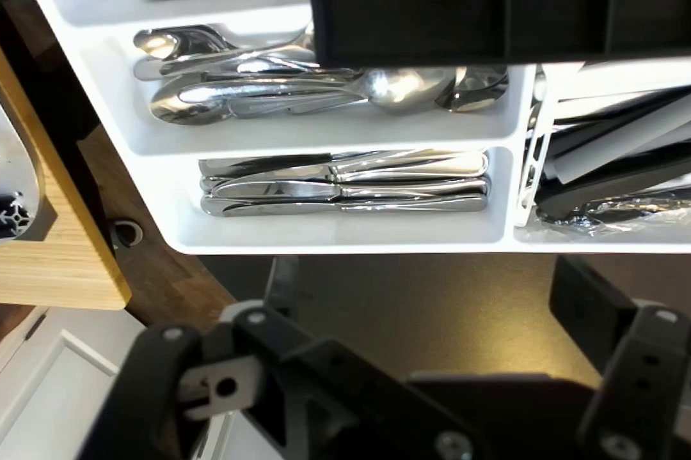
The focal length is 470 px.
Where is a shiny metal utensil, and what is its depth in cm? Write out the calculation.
Position in the image: (468, 202)
Edge pixels: (201, 207), (486, 202)
Size in the image = sqrt((486 - 201)**2 + (207 - 202)**2) = 285 px
True size ~ 24.0 cm
Depth = focal length * true size / size in the image = 470 * 24.0 / 285 = 39.6 cm
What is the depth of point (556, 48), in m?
0.127
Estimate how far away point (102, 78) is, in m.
0.312
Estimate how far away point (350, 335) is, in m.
0.536
